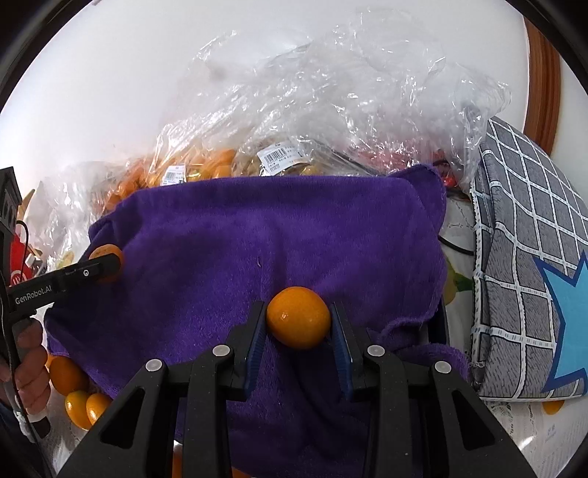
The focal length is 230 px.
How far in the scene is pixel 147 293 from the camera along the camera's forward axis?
0.166 m

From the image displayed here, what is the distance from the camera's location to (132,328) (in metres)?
0.142

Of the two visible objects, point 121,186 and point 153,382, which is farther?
point 121,186

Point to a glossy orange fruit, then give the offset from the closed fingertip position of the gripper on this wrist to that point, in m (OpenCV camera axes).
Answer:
[298, 318], offset (-0.001, -0.004, -0.025)

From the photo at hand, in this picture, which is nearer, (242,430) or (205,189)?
(242,430)

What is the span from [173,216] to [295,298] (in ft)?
0.655

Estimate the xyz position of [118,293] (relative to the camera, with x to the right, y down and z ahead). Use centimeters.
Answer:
(-17.7, 4.3, 16.7)

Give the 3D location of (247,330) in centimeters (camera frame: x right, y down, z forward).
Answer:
(-2.2, 3.4, 9.0)

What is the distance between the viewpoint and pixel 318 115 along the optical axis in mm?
227

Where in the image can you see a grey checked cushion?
(529,235)

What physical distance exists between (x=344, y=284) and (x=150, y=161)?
0.372 meters

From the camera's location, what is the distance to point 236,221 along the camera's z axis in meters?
0.212

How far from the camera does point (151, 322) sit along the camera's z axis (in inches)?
5.75

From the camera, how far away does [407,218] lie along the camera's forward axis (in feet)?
0.517

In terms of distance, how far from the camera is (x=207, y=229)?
213mm

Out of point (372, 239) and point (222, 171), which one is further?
point (222, 171)

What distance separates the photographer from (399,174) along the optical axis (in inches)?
7.25

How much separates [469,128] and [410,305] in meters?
0.164

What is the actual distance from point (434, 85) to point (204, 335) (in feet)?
0.897
